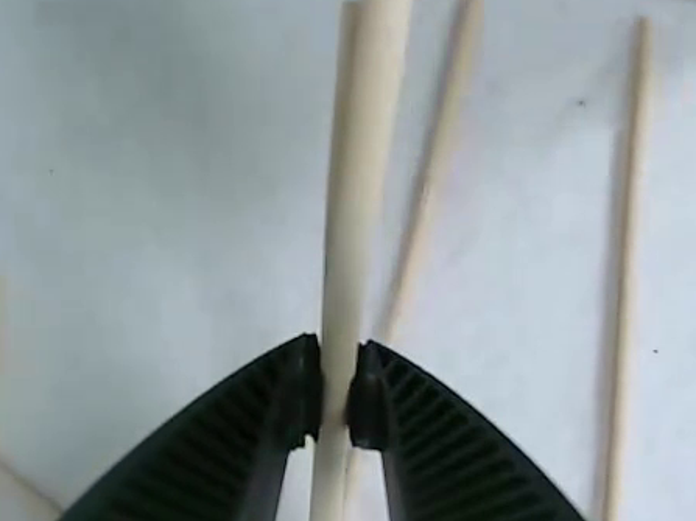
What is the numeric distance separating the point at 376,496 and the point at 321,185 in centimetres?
9.7

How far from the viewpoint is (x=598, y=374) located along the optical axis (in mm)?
209

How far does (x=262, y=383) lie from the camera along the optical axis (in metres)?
0.120

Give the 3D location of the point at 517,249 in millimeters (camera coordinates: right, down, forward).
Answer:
(51, -3, 210)

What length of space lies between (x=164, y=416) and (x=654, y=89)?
7.03 inches

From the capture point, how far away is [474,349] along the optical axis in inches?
8.37

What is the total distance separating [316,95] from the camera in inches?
8.48

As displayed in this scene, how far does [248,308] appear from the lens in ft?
0.718

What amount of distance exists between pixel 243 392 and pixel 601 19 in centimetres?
15.8

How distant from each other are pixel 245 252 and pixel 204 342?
0.031 metres

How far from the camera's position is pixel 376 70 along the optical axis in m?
0.120

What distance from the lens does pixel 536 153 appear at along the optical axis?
0.686 feet

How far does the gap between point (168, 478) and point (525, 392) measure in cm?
14.0

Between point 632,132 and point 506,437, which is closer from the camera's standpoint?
point 506,437

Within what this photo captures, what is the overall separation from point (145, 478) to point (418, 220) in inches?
5.27

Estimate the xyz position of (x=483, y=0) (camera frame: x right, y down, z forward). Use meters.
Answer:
(0.040, -0.077, 0.210)

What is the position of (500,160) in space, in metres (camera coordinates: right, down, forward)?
(0.046, -0.030, 0.210)

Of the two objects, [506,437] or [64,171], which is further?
[64,171]

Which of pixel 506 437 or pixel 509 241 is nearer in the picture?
pixel 506 437

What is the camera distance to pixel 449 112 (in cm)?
21.2

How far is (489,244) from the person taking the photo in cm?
21.1
